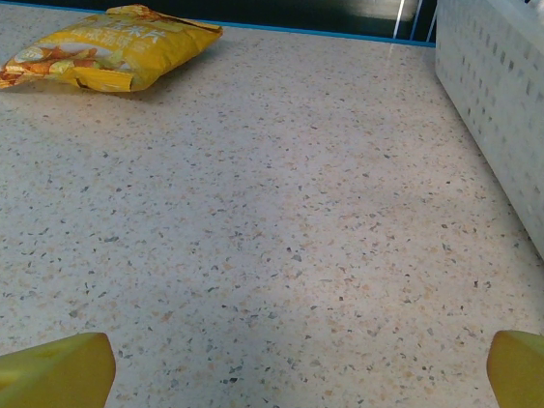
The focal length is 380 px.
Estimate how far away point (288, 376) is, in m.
0.161
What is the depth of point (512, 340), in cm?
8.5
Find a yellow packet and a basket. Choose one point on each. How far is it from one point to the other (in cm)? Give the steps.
Yellow packet: at (104, 48), depth ≈ 29.6 cm
Basket: at (525, 141), depth ≈ 20.1 cm
Difference across the image ≈ 28.8 cm
Depth difference = 29.6 − 20.1 = 9.5 cm
Straight-line distance = √(difference across the image² + depth difference²) = √(28.8² + 9.5²) = 30.3 cm
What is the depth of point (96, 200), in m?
0.223
